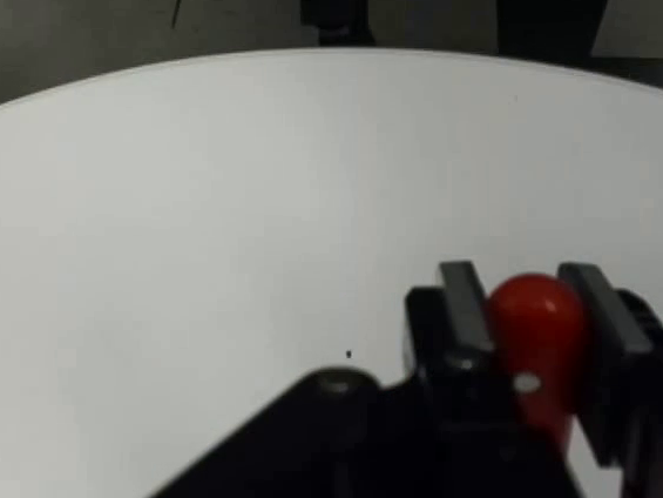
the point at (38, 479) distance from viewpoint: 35.2 centimeters
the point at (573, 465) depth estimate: 30.5 centimeters
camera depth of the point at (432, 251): 32.0 centimeters
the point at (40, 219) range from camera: 35.7 centimeters
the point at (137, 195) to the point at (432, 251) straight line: 12.0 centimeters
